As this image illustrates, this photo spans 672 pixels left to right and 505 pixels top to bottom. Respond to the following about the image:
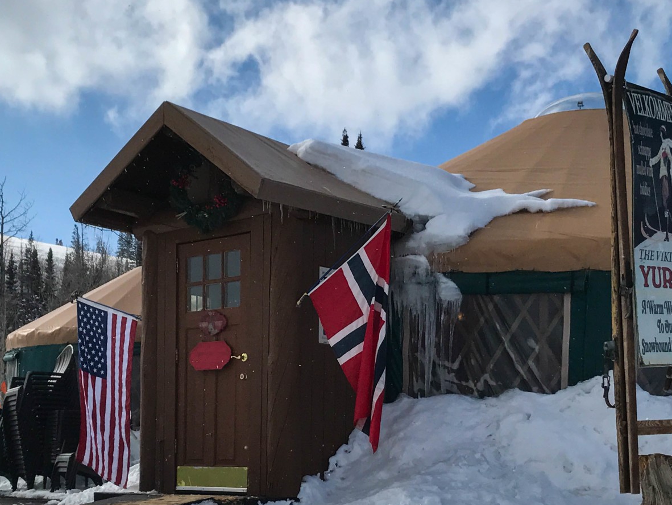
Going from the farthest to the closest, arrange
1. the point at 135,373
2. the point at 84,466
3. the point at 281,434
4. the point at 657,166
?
the point at 135,373, the point at 84,466, the point at 281,434, the point at 657,166

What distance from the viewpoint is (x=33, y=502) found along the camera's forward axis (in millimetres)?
6144

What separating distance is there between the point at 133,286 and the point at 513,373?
22.3ft

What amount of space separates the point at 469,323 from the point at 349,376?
61.9 inches

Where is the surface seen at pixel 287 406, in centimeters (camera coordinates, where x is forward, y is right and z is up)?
(550, -34, -106)

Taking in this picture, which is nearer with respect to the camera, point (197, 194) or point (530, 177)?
point (197, 194)

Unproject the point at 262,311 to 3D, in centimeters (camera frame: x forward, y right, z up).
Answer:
(565, -52, -41)

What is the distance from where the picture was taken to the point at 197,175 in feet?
20.5

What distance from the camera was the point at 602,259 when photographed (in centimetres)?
607

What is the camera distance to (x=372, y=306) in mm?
5200

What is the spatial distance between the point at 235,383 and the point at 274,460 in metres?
0.67

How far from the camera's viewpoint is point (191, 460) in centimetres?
600

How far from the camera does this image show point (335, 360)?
6048 mm

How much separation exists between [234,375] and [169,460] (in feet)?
3.06

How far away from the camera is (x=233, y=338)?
585 centimetres

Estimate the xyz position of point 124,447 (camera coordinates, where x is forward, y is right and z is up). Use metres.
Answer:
(5.97, -1.59, -1.46)

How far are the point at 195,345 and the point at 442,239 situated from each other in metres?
2.10

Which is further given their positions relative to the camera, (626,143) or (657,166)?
(626,143)

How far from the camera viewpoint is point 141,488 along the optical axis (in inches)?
244

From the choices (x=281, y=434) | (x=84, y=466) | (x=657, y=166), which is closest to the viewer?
(x=657, y=166)

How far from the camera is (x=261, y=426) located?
5.53 m

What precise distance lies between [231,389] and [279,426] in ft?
1.78

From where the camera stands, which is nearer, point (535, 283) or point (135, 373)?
point (535, 283)
